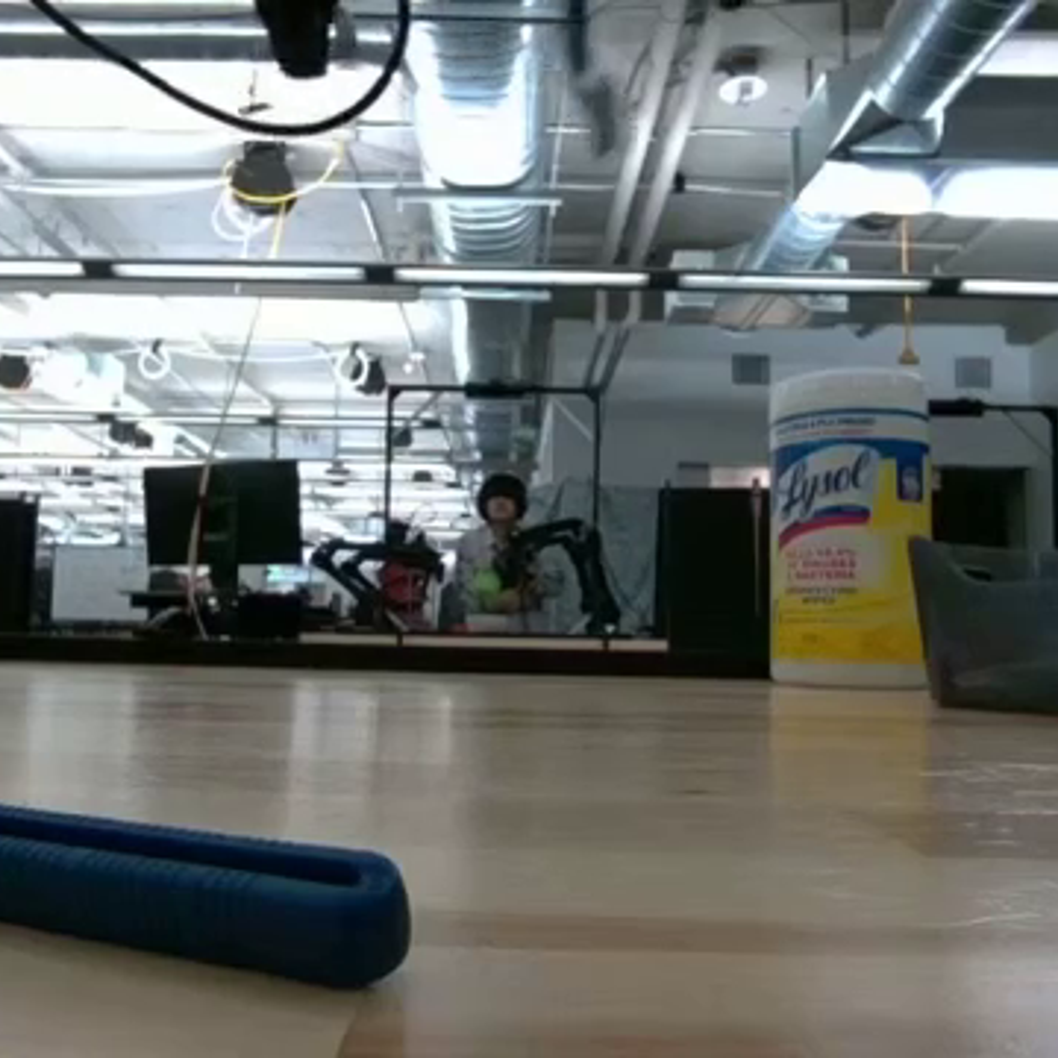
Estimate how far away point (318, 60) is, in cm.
40.1
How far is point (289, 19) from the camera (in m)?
0.38
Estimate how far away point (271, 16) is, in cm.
38.1
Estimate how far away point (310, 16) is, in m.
0.38
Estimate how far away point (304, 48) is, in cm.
39.6
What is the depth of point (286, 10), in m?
0.38
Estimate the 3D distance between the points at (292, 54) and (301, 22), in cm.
1.6
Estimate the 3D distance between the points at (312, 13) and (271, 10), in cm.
1.6
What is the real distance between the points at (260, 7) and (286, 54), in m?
0.02
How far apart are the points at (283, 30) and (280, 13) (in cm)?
0.8
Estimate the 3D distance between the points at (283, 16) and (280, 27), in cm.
0.6
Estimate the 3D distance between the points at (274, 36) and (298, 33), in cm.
1.0
